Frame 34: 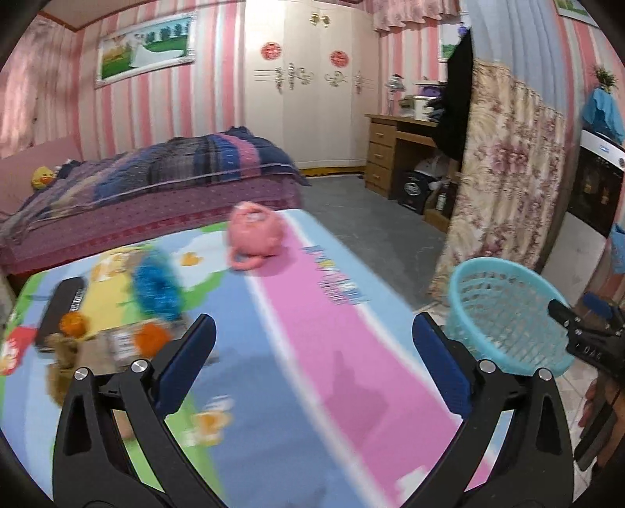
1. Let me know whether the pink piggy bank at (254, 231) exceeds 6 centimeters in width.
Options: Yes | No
Yes
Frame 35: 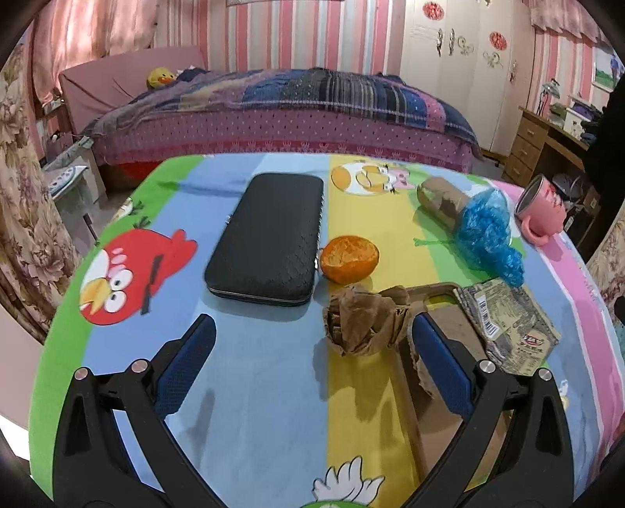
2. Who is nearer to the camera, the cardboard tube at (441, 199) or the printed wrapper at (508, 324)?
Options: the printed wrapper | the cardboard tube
the printed wrapper
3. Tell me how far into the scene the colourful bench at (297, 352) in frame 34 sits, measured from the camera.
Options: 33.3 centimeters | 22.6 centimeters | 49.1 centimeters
22.6 centimeters
